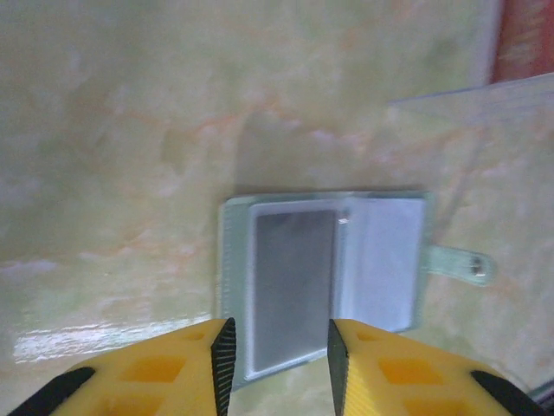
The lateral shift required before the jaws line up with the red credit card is 18.8 centimeters to the right.
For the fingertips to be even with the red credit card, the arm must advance 24.0 centimeters.
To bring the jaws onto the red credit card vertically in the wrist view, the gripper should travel 7.3 centimeters up.
